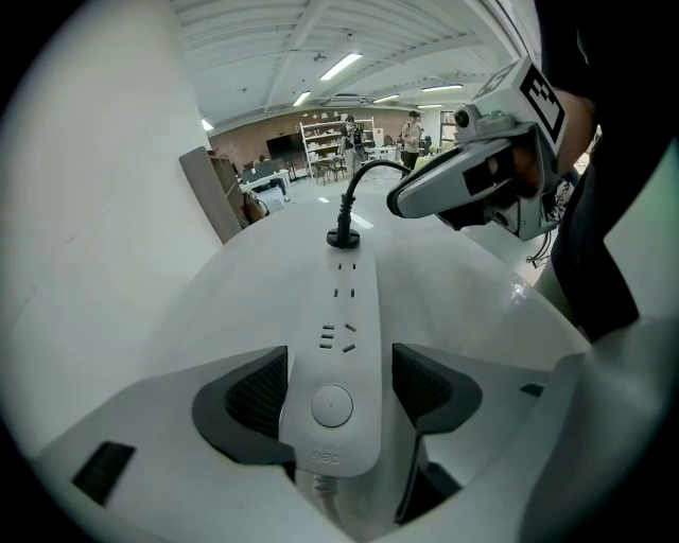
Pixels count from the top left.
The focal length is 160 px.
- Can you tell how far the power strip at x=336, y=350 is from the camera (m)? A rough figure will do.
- Roughly 0.09 metres.
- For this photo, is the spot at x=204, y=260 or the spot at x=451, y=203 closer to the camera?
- The spot at x=451, y=203 is nearer.
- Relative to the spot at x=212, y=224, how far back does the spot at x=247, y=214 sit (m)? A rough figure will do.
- The spot at x=247, y=214 is farther by 0.22 metres.
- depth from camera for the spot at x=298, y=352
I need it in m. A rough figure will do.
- It's roughly 0.09 metres from the lens.
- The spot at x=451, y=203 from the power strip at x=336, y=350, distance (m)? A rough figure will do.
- That's roughly 0.13 metres.
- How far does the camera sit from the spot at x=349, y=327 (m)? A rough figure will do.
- 0.10 metres from the camera.
